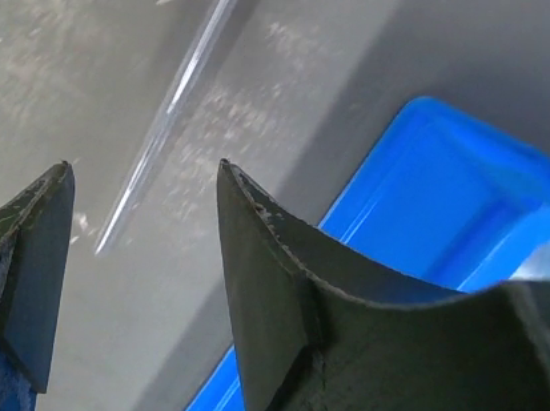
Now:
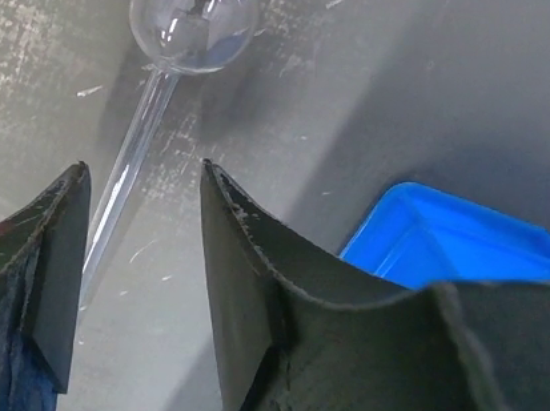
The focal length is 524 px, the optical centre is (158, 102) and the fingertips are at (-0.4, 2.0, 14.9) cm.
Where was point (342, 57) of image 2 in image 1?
out of view
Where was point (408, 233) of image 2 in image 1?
[424, 144]
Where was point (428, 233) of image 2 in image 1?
[442, 145]
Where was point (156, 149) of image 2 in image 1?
[217, 55]
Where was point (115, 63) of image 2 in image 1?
out of view
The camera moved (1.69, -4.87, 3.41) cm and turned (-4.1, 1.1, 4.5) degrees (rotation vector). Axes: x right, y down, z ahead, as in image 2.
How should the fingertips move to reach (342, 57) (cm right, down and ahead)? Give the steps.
In image 1: out of view, so can't triangulate
Depth ≈ 14.8 cm
Right of the camera = (x - centre x) × depth / focal length = (342 - 158) × 14.8 / 524 = 5.2 cm
Down from the camera = (y - centre y) × depth / focal length = (57 - 102) × 14.8 / 524 = -1.3 cm
From the fingertips = (right, down, depth) - fingertips = (5.2, -1.3, 14.8) - (-0.4, 2.0, 14.9) = (5.6, -3.3, -0.1) cm
Between the fingers? no
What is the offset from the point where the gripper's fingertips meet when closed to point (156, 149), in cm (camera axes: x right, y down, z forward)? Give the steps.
In image 1: (217, 55)
Lens distortion: small
With the camera's turn undone = (217, 55) rotated by (4.1, -1.1, -4.5) degrees = (202, 13)
Parallax in y = 13 - 149 = -136 px
Pixels from centre = 13 - 102 = -89 px
Depth = (focal length × move down - pixels from centre × move ahead) / parallax = (524 × (-4.87) - (-89) × 3.41) / (-136) = (-2551.88 - (-303.49)) / (-136) = -2248.39 / (-136) = 16.5 cm
Right of the camera = (x - centre x) × depth / focal length = (156 - 158) × 16.5 / 524 = -0.1 cm
Down from the camera = (y - centre y) × depth / focal length = (149 - 102) × 16.5 / 524 = 1.5 cm
From the fingertips = (right, down, depth) - fingertips = (-0.1, 1.5, 16.5) - (-0.4, 2.0, 14.9) = (0.3, -0.5, 1.6) cm
Between the fingers? maybe
